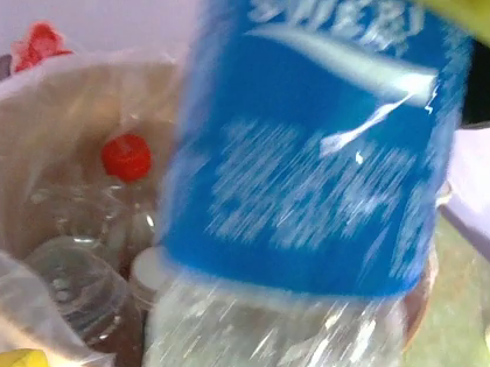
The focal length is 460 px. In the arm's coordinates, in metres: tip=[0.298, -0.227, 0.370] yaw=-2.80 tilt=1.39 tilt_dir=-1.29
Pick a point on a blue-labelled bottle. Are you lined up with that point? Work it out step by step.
Blue-labelled bottle: at (327, 80)
Where the gripper would land if it went straight down: (277, 345)
Gap right in the image ~ -0.007 m, ignoring height (the point only appears right of the landing spot because of the viewpoint)
Gap up in the image ~ 0.026 m
Image right, in the arm's axes = (cos(yaw), sin(yaw)) = (cos(-2.80), sin(-2.80)) = (-0.942, -0.335)
Image up, in the arm's axes = (-sin(yaw), cos(yaw)) = (0.335, -0.942)
Move = gap right * image right + gap up * image up = -0.007 * (-0.942, -0.335) + 0.026 * (0.335, -0.942) = (0.015, -0.022) m
New position = tip + move = (0.298, -0.227) + (0.015, -0.022) = (0.313, -0.249) m
Length of the move = sqrt(0.015**2 + (-0.022)**2) = 0.027 m
Lined up (within 0.02 m)? 0.027 >= 0.02, so no
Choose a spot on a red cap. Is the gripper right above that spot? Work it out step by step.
Red cap: at (125, 155)
Where the gripper would land if it went straight down: (277, 345)
Gap right in the image ~ -0.066 m
Gap up in the image ~ 0.186 m
Image right, in the arm's axes = (cos(yaw), sin(yaw)) = (cos(-2.80), sin(-2.80)) = (-0.942, -0.335)
Image up, in the arm's axes = (-sin(yaw), cos(yaw)) = (0.335, -0.942)
Move = gap right * image right + gap up * image up = -0.066 * (-0.942, -0.335) + 0.186 * (0.335, -0.942) = (0.124, -0.153) m
New position = tip + move = (0.298, -0.227) + (0.124, -0.153) = (0.422, -0.380) m
Length of the move = sqrt(0.124**2 + (-0.153)**2) = 0.197 m
Lined up (within 0.02 m)? 0.197 >= 0.02, so no
